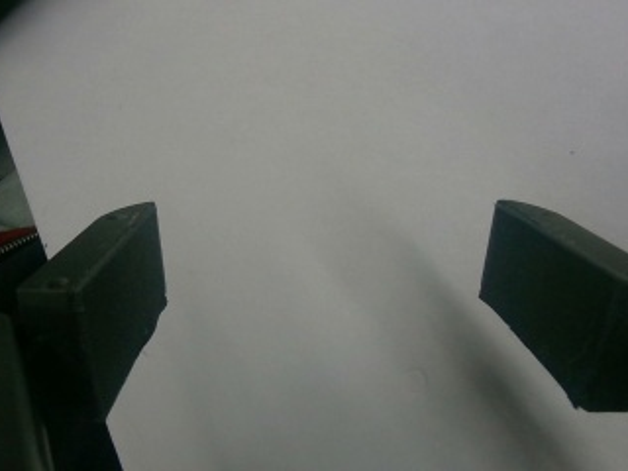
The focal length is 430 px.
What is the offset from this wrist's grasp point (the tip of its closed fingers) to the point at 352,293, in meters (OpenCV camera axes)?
(0.010, 0.011, 0.033)

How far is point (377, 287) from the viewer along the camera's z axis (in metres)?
0.144

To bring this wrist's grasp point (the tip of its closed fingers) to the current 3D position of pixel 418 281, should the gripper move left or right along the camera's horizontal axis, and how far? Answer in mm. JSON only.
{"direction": "right", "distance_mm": 31}

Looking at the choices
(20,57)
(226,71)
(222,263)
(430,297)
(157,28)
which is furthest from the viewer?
(20,57)

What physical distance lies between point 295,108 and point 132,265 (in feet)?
0.397

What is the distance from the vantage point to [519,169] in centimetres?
14.5

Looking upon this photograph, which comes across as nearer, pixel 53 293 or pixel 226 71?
pixel 53 293

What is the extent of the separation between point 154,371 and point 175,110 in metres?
0.125

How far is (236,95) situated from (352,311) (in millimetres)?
118

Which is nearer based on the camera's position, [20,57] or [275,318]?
[275,318]

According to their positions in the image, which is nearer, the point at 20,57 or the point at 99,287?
the point at 99,287

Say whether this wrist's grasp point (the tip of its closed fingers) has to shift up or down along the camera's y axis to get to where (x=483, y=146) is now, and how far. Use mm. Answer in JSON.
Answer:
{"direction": "up", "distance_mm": 40}

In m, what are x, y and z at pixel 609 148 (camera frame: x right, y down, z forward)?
(0.094, -0.028, 0.139)

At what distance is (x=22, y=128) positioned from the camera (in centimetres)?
24.5

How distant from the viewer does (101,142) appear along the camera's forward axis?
8.58 inches

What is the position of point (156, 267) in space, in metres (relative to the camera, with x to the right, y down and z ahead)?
(-0.037, 0.008, 0.099)

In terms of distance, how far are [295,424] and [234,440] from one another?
0.022 m

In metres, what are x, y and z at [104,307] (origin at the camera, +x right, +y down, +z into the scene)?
(-0.037, 0.013, 0.073)

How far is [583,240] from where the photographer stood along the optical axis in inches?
3.18

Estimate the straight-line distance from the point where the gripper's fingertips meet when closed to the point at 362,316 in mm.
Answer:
37

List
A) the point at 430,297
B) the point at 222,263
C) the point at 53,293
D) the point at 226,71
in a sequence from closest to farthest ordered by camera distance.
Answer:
the point at 53,293 < the point at 430,297 < the point at 222,263 < the point at 226,71

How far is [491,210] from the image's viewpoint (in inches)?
5.62

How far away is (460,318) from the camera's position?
132 mm

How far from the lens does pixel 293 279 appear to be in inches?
6.09

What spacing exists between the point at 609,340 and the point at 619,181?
0.086 metres

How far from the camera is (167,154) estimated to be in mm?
199

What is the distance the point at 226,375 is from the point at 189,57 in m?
0.165
